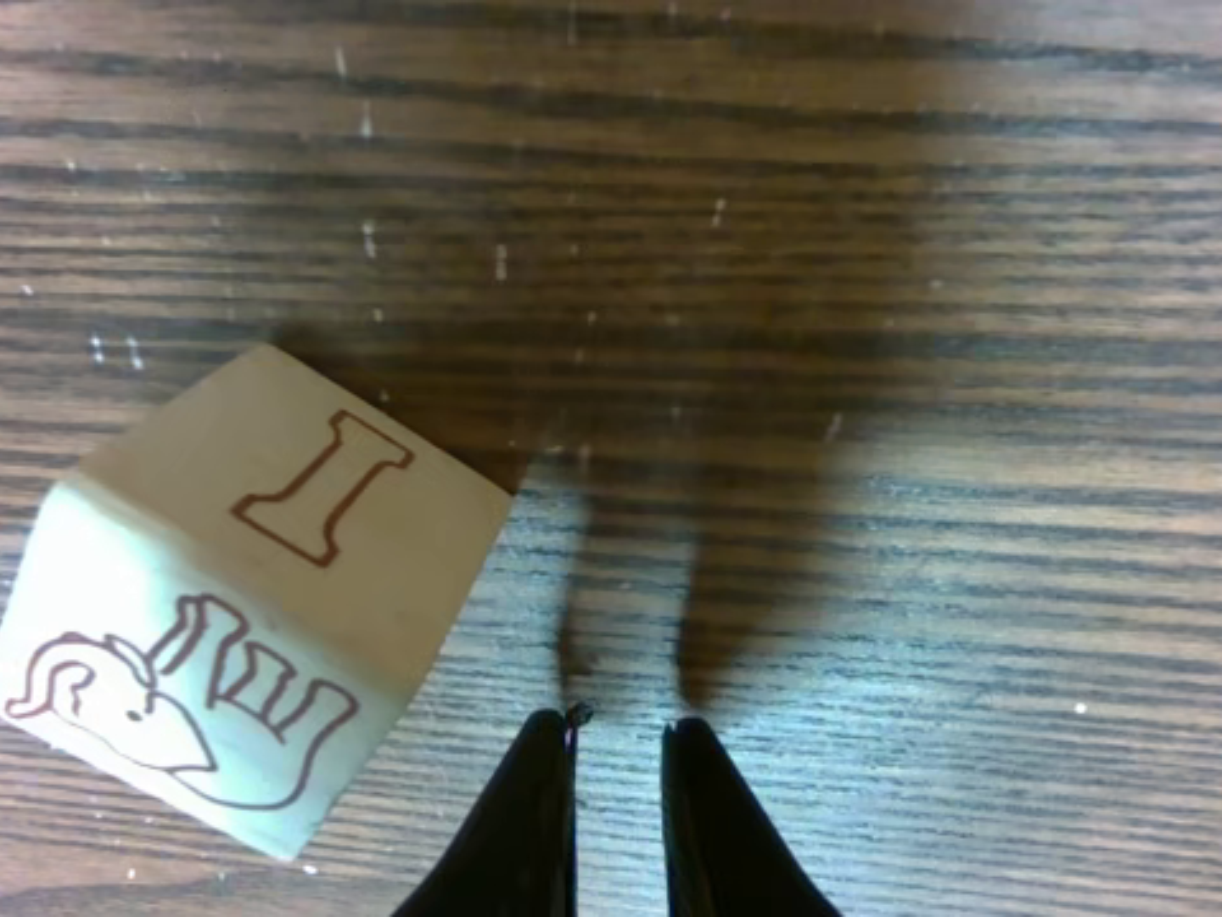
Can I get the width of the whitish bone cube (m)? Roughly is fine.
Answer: About 0.03 m
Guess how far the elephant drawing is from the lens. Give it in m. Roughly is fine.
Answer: About 0.06 m
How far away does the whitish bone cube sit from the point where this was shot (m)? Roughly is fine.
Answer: About 0.06 m
